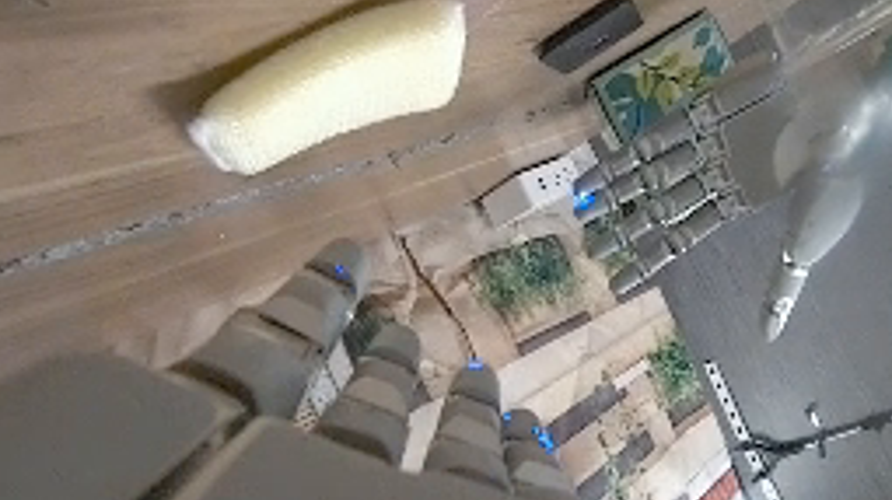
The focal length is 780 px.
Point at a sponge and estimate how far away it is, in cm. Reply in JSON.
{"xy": [365, 71], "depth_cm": 28.3}
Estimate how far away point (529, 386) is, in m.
0.925
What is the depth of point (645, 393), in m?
1.106
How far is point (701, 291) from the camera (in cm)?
229.4
